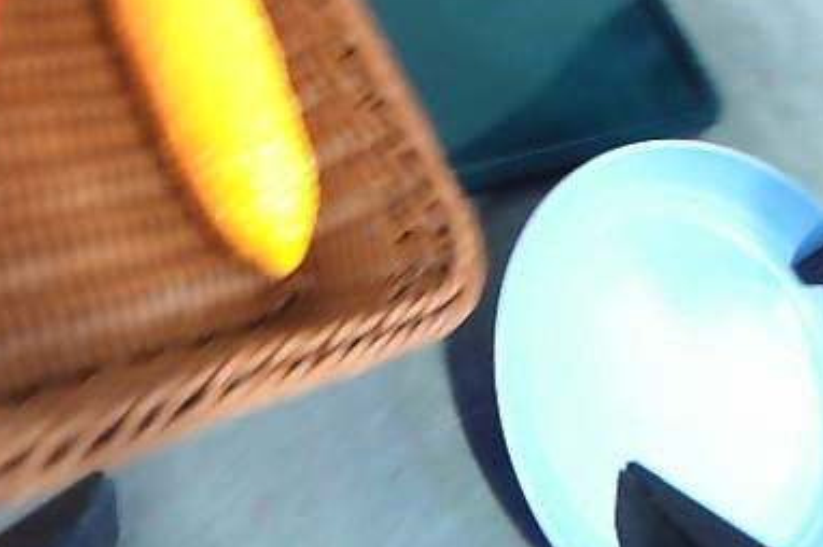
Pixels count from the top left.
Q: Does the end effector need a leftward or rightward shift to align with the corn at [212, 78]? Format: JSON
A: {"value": "left"}
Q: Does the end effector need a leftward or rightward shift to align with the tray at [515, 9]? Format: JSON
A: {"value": "right"}
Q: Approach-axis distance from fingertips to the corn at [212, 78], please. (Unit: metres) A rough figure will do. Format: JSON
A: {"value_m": 0.22}
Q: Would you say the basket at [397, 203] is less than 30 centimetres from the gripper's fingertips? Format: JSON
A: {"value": true}
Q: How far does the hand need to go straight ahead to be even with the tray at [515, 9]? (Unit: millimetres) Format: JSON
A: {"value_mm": 404}
